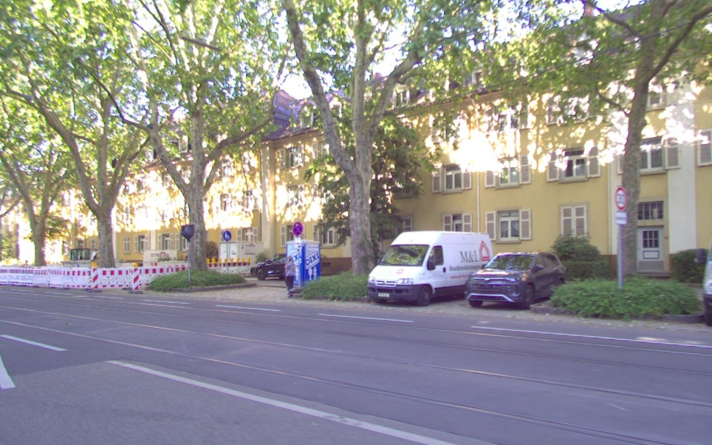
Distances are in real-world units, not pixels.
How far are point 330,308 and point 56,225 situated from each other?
53674mm

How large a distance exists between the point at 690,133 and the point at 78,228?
6125cm

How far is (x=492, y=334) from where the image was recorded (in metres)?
10.0

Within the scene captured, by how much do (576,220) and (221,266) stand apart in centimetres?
2181

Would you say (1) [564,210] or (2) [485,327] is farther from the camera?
(1) [564,210]

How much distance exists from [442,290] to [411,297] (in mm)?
1531

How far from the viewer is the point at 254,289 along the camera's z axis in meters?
26.8

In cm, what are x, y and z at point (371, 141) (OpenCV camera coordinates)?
(60, -300, 2018)

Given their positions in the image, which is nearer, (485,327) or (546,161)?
(485,327)

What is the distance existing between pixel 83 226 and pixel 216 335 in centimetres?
5828

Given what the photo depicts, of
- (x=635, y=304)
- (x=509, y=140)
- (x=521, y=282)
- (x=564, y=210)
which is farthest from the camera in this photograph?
(x=509, y=140)

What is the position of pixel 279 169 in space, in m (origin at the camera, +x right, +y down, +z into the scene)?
(-5.84, -3.90, 40.54)

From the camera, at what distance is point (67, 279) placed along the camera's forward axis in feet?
92.4

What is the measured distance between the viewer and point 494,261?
1632 centimetres

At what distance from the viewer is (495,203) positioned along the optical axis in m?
28.8

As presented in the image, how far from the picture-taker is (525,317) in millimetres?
13456

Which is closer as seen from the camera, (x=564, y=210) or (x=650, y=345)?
(x=650, y=345)

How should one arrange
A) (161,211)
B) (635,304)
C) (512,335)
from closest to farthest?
(512,335)
(635,304)
(161,211)

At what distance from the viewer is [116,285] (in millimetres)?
30473

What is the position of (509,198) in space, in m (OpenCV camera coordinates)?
(8.37, -1.27, 28.27)

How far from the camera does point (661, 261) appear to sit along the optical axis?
23.5 metres

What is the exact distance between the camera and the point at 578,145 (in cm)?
2606

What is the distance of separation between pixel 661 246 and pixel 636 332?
15.4 m
